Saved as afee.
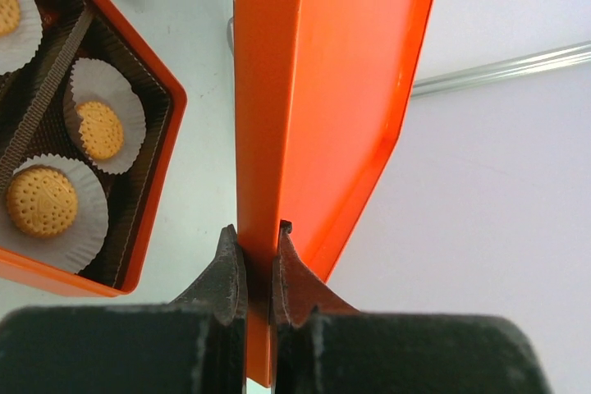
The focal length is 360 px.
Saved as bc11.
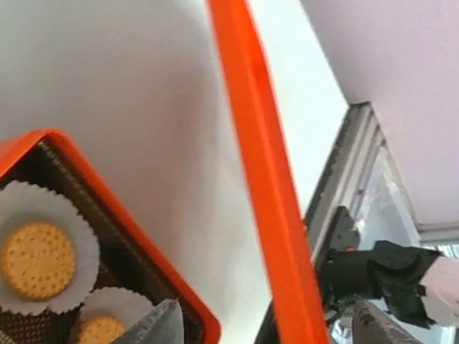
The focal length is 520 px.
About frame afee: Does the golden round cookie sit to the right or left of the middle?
Left
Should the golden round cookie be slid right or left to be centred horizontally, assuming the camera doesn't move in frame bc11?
Right
